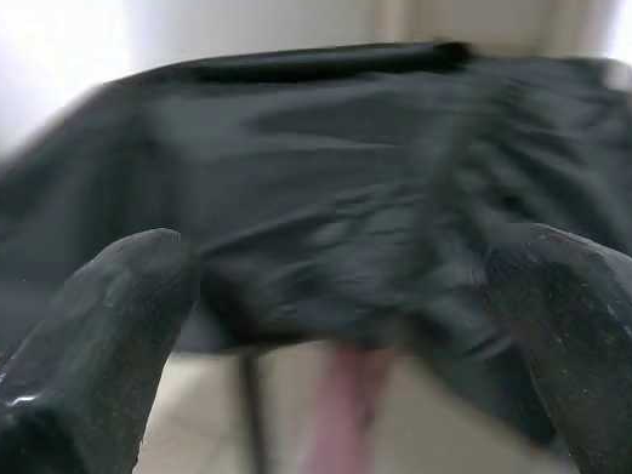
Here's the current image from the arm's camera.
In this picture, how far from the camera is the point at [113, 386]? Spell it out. six centimetres
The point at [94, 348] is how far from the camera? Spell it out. six centimetres
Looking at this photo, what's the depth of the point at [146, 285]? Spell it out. seven centimetres
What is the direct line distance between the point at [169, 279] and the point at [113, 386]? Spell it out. two centimetres
